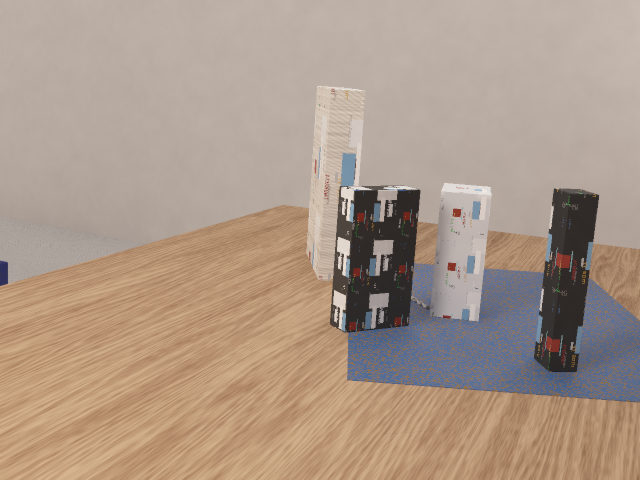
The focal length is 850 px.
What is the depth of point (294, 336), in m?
1.028
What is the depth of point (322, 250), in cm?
130.3
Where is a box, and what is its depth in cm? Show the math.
Location: (332, 169)
Opposite edges: (327, 280), (341, 88)
Size in the image = √((341 − 327)² + (280 − 88)²) = 193 px
Physical size ≈ 29.0 cm
Distance = focal length × physical size ÷ size in the image = 850 × 29.0 ÷ 193 = 127.7 cm
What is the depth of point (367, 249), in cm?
104.4
